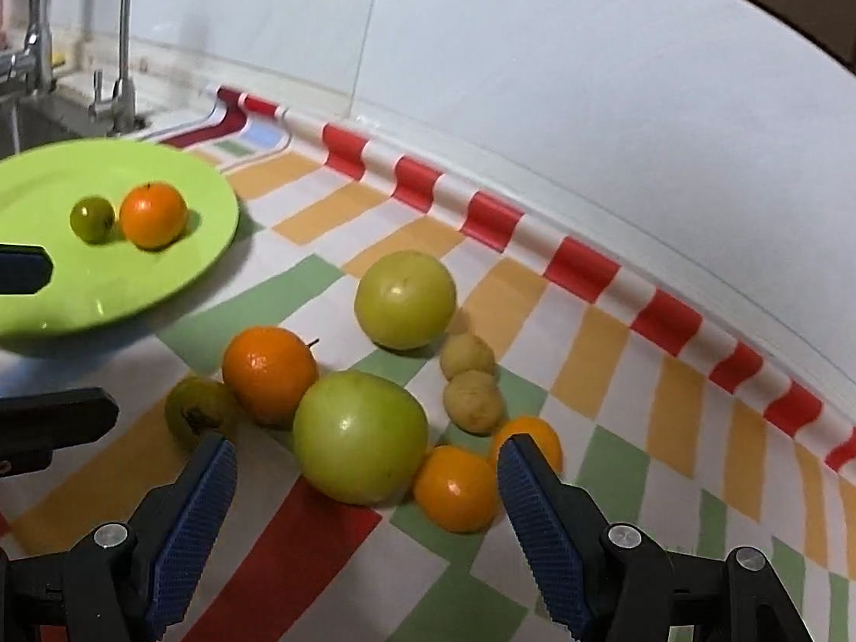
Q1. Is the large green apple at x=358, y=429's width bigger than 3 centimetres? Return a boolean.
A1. True

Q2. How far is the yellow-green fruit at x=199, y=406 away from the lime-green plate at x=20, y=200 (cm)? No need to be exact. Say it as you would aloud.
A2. Twenty-four centimetres.

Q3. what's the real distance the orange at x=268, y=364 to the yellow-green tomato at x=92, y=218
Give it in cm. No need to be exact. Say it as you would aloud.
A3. Sixteen centimetres.

